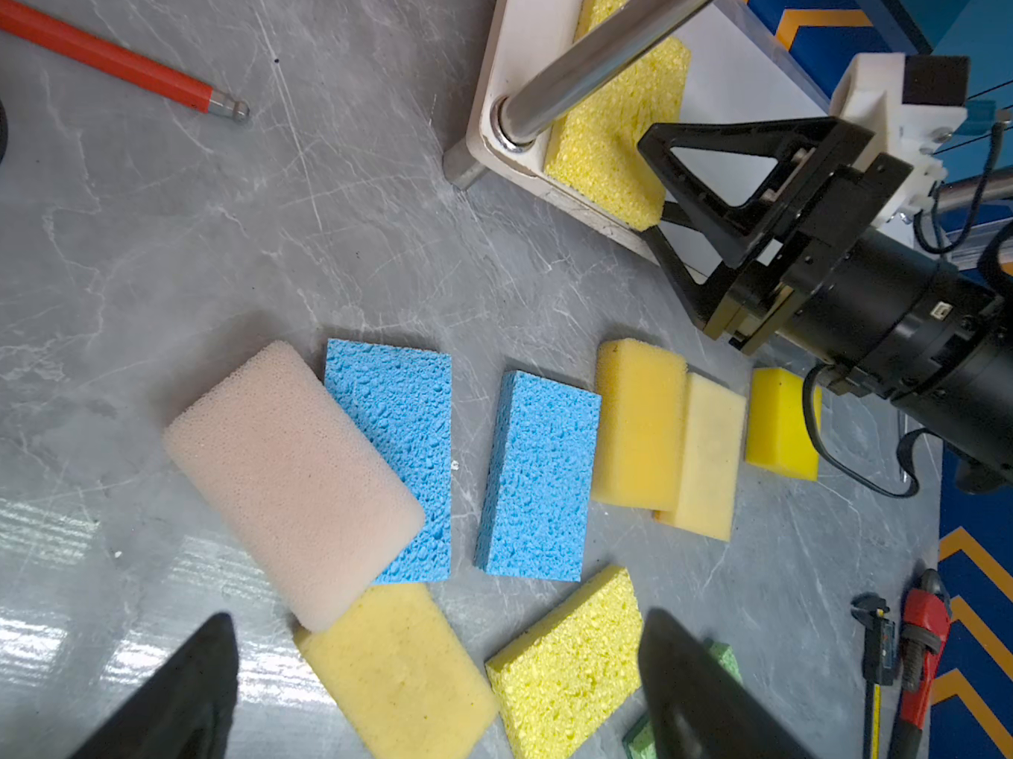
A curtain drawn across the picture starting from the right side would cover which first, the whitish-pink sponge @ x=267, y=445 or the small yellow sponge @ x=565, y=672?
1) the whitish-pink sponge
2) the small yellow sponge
2) the small yellow sponge
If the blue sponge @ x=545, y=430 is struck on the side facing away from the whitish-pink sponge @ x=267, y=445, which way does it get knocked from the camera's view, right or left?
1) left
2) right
1) left
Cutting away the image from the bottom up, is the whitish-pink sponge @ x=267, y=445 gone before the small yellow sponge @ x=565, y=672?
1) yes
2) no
2) no
